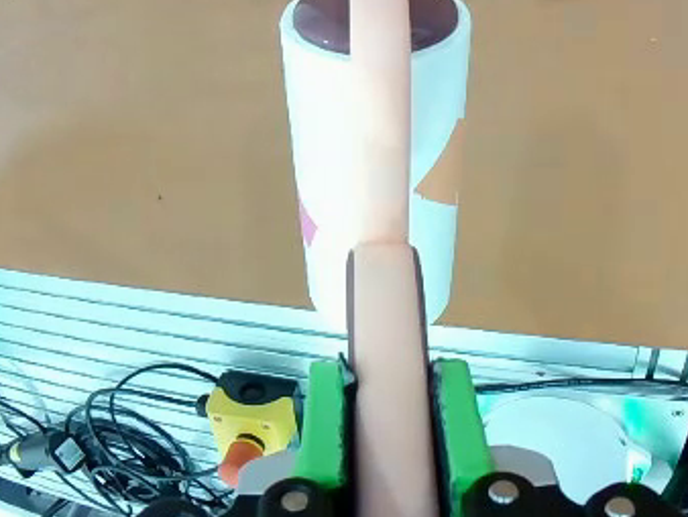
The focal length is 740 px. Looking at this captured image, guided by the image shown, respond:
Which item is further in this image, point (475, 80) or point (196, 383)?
point (196, 383)

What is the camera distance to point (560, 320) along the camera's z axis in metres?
0.44

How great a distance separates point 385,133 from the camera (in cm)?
15.6

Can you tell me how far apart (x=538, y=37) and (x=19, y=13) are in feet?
1.03

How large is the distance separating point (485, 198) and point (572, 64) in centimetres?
9.4

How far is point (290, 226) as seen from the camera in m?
0.46

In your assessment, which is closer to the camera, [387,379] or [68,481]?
[387,379]

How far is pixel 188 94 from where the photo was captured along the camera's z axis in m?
0.42

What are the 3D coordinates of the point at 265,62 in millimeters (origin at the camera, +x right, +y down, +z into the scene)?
(-44, -107, 391)

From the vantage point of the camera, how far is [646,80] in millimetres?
333

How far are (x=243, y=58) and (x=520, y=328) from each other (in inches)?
9.23

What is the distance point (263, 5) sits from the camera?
0.37 metres

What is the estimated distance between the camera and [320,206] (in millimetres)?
190

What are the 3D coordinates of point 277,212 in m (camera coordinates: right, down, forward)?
(-0.041, -0.028, 0.451)

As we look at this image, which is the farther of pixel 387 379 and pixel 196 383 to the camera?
pixel 196 383

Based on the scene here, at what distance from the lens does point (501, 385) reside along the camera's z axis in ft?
1.97

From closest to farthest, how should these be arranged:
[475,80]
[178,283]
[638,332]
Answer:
[475,80]
[638,332]
[178,283]

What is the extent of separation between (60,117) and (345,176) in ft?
1.15

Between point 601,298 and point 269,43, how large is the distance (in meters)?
0.24

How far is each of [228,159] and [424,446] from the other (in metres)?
0.34

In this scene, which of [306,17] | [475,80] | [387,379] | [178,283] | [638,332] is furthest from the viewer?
[178,283]

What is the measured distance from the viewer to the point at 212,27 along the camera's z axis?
1.268 ft

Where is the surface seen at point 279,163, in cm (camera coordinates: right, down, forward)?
(-3.8, -5.5, 42.8)
